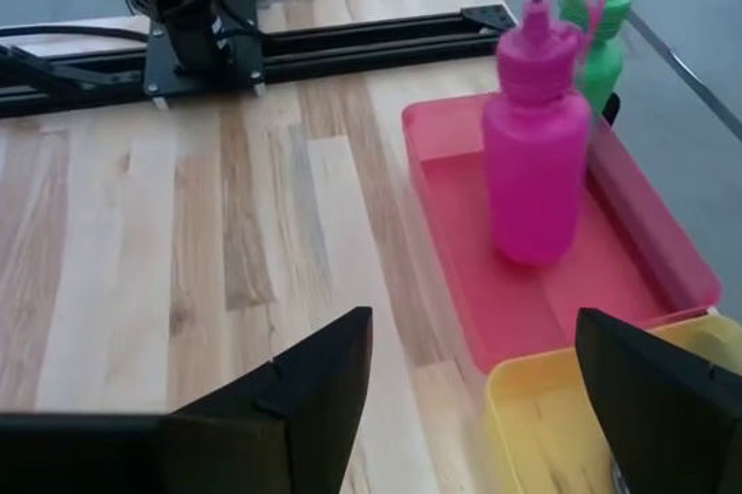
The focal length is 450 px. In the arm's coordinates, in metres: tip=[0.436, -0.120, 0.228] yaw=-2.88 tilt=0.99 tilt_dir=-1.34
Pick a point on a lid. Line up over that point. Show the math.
Lid: pixel (537, 48)
Spot straight below the gripper: (432, 483)
Error right in the picture ≈ 0.053 m
Error up in the picture ≈ 0.206 m
Picture right, in the arm's axes = (cos(yaw), sin(yaw)) = (cos(-2.88), sin(-2.88)) = (-0.966, -0.259)
Picture up, in the arm's axes = (-sin(yaw), cos(yaw)) = (0.259, -0.966)
Move = error right · picture right + error up · picture up = 0.053 · (-0.966, -0.259) + 0.206 · (0.259, -0.966) = (0.002, -0.213) m
Target = tip + move = (0.436, -0.120) + (0.002, -0.213) = (0.438, -0.333) m
Length of the move = √(0.002² + (-0.213)²) = 0.213 m
Lined up before moving (within 0.02 m)? 0.213 ≥ 0.02, so no
